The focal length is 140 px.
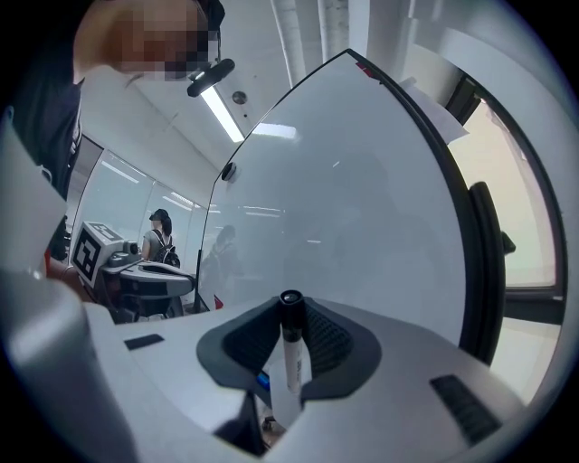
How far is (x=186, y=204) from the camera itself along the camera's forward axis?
2898 millimetres

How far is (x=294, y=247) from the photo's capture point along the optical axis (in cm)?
23.4

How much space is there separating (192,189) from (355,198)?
3.787m

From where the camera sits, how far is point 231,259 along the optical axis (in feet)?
1.439

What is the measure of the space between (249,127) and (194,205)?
2313 millimetres

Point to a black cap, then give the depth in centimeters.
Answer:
(291, 316), 9.8 centimeters

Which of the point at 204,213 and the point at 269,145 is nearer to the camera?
the point at 269,145

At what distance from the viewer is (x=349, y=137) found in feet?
0.616

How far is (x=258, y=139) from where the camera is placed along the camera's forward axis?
0.494 meters

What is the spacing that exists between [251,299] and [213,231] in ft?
1.843

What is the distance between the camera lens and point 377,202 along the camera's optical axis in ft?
0.480

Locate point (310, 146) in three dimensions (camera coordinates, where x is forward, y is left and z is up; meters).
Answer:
(0.253, -0.040, 0.174)

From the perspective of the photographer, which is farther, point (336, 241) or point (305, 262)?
point (305, 262)

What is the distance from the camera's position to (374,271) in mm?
135

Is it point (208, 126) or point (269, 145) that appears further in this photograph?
point (208, 126)

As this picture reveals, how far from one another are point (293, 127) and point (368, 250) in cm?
36.0

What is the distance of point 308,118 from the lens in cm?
28.0

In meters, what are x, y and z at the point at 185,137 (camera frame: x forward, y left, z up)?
(2.168, 2.296, 2.039)
